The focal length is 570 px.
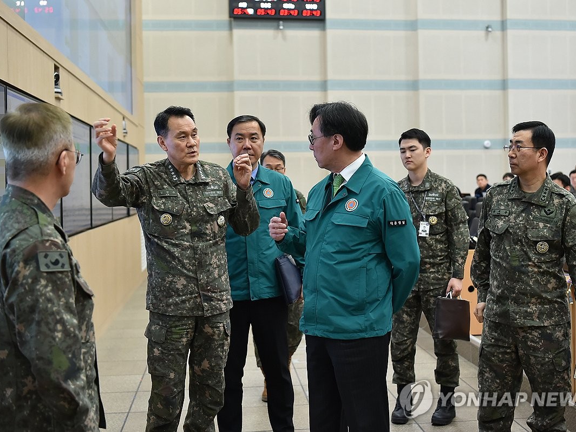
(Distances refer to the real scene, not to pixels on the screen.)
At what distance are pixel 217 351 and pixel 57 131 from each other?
1437mm

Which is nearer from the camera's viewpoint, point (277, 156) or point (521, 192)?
point (521, 192)

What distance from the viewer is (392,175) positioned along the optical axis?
490 inches

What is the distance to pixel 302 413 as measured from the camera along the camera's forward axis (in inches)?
149

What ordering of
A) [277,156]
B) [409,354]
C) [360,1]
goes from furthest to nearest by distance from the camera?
[360,1]
[277,156]
[409,354]

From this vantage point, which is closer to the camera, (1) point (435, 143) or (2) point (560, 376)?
(2) point (560, 376)

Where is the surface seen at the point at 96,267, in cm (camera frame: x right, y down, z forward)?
(-196, 53, 575)

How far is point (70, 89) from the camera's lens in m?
4.88

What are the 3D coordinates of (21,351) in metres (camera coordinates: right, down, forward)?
(-0.67, 0.34, 1.42)

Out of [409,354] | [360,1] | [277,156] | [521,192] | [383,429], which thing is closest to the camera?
[383,429]

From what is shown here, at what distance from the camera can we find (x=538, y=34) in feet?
42.0

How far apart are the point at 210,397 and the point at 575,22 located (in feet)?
44.2

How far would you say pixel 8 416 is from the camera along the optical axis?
149cm

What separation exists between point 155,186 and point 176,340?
2.36 ft

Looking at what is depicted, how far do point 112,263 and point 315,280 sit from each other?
5.01 meters

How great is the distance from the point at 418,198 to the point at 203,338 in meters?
1.86

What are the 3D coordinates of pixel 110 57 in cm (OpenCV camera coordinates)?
(-234, -209, 741)

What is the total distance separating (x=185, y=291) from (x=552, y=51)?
1286 centimetres

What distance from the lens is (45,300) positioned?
1397mm

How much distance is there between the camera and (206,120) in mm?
12194

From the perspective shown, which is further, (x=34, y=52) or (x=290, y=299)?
(x=34, y=52)

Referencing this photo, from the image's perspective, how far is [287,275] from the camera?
3016 mm

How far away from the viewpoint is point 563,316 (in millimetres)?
2665
